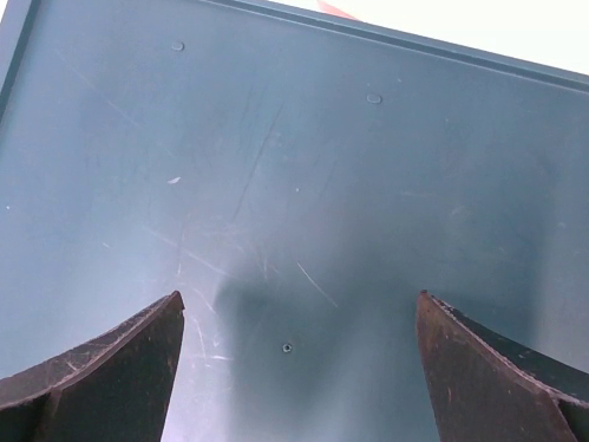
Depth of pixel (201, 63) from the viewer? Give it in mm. 178 millimeters
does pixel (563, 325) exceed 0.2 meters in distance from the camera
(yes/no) no
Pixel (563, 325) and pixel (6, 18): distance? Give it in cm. 24.5 centimeters
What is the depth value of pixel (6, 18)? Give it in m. 0.201 meters
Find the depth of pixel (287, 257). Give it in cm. 16.2 centimeters
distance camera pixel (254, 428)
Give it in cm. 15.8 centimeters
